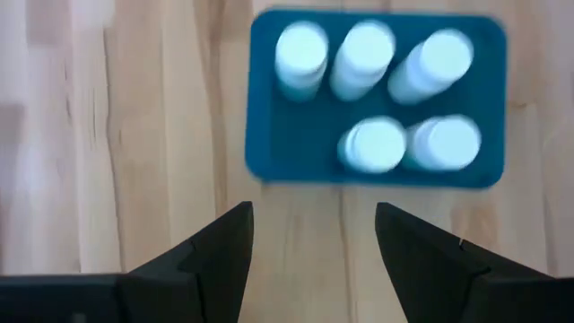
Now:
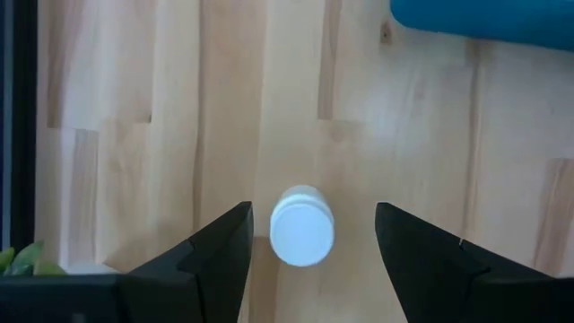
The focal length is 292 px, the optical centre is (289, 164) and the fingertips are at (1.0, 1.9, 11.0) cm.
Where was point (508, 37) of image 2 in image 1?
[365, 180]
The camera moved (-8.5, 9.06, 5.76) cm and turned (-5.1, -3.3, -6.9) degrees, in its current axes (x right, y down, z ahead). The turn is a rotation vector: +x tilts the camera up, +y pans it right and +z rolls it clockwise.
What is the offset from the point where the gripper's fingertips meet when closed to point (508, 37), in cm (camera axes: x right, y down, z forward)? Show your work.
Same point in image 1: (365, 180)
Lens distortion: small
Corrected for the turn = (365, 180) rotated by (5.1, 3.3, 6.9) degrees = (382, 164)
Shift in y = 164 - 37 = 127 px
Pixels from centre = 164 - 164 = 0 px
Depth = (focal length × move down - pixels from centre × move ahead) / shift = (292 × 9.06 - 0 × 5.76) / 127 = (2645.52 - 0) / 127 = 2645.52 / 127 = 20.8 cm
Right of the camera ≈ 15.8 cm
Down from the camera ≈ -9.3 cm
Offset = (right, down, depth) - fingertips = (15.8, -9.3, 20.8) - (1.0, 1.9, 11.0) = (14.8, -11.2, 9.8) cm
Between the fingers? no
